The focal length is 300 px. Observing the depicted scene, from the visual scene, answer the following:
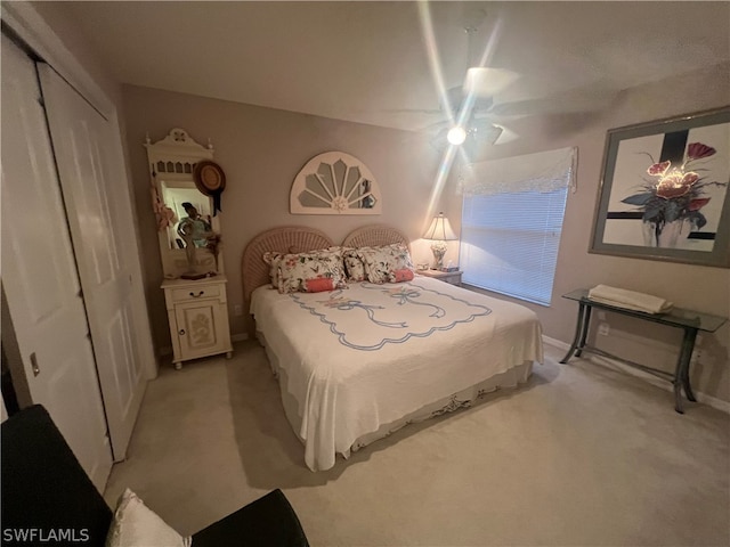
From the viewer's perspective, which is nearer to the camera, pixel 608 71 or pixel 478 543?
pixel 478 543

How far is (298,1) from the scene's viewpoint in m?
1.48

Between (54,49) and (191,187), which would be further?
(191,187)

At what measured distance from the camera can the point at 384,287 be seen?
301 cm

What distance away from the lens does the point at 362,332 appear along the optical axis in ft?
6.28

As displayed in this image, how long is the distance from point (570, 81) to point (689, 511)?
2767 mm

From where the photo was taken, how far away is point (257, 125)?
9.67 ft

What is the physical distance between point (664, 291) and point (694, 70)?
1610mm

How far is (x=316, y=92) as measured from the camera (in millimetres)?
2594

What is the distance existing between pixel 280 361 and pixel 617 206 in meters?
3.07

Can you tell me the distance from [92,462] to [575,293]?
11.7 ft

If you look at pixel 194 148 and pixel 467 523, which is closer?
pixel 467 523

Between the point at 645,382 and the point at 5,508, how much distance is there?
363cm

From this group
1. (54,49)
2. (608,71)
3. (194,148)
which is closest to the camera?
(54,49)

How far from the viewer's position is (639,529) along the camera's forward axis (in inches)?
53.4

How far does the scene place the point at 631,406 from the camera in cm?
220

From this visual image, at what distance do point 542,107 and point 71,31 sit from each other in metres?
3.44

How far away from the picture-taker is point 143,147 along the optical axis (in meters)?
2.58

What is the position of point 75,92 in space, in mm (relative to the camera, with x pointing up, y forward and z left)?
(978, 1610, 1564)

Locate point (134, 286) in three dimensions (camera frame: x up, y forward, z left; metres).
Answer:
(-0.10, 2.34, 1.82)

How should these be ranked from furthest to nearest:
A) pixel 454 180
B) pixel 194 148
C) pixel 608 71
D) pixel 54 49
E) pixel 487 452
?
1. pixel 454 180
2. pixel 194 148
3. pixel 608 71
4. pixel 487 452
5. pixel 54 49

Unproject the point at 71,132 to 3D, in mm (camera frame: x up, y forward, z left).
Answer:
(707, 1493, 1473)

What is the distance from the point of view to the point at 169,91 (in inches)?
102
